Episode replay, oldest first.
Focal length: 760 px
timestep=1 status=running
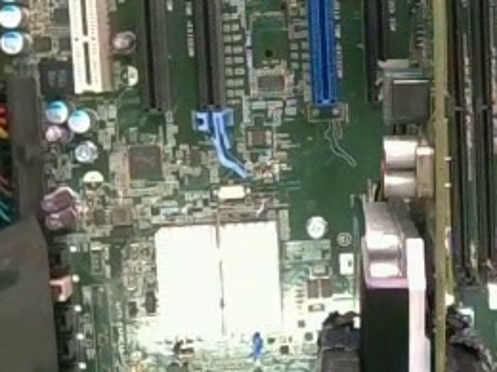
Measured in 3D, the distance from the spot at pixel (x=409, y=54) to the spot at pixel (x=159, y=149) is 0.098 m.
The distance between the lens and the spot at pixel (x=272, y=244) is 0.283 m.
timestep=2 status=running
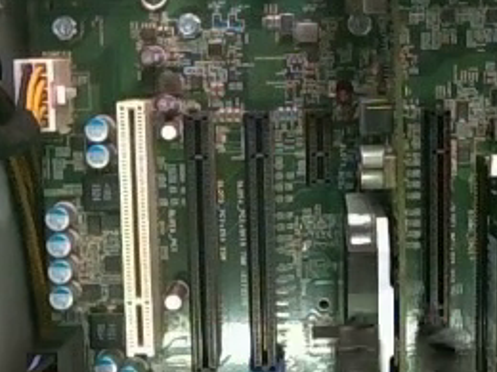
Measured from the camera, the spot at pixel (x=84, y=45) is 0.262 m away.
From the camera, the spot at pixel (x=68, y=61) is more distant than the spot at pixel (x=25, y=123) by 0.036 m.
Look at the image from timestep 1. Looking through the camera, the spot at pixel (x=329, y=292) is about 0.288 m away.
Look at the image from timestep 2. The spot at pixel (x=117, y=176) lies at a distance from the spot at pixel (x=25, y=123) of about 0.047 m.
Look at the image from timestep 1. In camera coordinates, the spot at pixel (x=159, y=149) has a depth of 0.283 m.
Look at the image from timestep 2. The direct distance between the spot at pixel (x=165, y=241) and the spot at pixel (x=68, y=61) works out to 0.070 m.
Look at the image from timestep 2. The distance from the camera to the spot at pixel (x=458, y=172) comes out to 0.259 m.
